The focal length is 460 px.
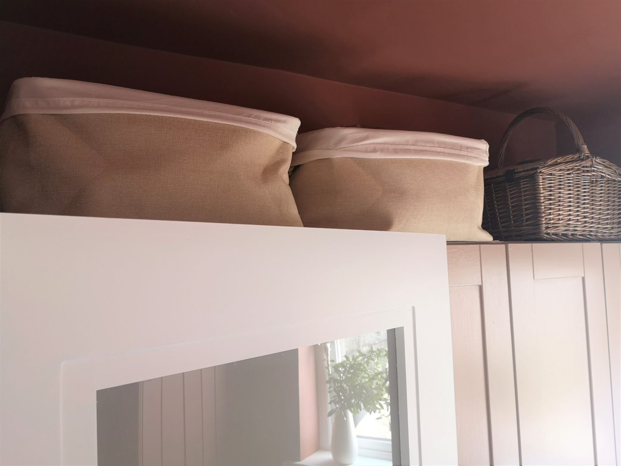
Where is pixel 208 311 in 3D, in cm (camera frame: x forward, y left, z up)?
(41, 9, -7)

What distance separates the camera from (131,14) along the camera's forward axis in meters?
0.72

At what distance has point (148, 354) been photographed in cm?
37

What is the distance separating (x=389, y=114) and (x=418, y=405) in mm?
745

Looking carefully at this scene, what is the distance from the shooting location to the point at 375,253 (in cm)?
60

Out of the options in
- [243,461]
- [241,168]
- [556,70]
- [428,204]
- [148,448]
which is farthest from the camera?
[556,70]

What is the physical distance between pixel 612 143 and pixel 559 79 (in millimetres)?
493

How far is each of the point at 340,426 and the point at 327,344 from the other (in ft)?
0.35

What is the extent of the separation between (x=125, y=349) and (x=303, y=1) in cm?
59

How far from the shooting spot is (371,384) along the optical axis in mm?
613

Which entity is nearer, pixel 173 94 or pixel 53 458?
pixel 53 458

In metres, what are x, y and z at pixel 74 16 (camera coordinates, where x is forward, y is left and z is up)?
(0.71, 0.36, 0.33)

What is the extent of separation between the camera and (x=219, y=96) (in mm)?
904

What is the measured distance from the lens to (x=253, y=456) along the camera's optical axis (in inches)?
18.5

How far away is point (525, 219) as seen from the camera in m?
0.99

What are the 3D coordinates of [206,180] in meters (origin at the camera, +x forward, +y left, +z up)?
(0.56, 0.13, 0.06)

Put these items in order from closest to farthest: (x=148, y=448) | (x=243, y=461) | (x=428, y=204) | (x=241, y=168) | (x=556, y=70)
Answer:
(x=148, y=448) → (x=243, y=461) → (x=241, y=168) → (x=428, y=204) → (x=556, y=70)

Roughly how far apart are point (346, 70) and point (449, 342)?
0.61m

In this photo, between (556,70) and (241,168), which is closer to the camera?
(241,168)

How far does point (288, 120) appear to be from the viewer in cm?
64

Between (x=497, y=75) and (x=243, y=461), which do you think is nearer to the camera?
(x=243, y=461)

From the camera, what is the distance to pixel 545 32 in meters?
0.87

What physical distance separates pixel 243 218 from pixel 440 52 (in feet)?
1.99
